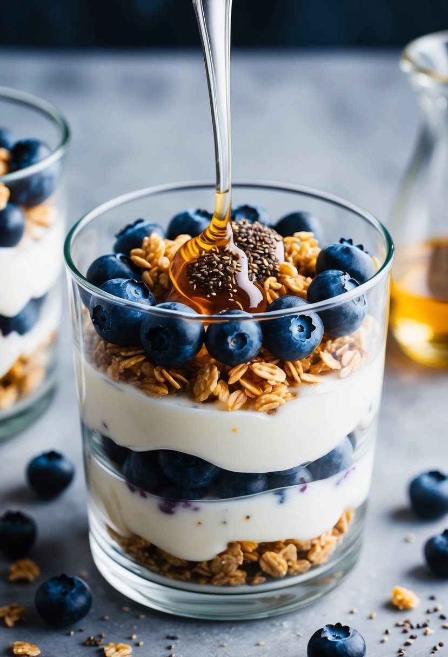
1. Estimate the actual length of the glass rim at x=237, y=185.
Roughly 3.3 inches.
2. width of the blueberry at x=35, y=181?
0.6 inches or so.
3. Does the width of the clear glass parfait cup at x=226, y=422 exceed 1.2 inches? Write 1 for yes and 0 for no.
1
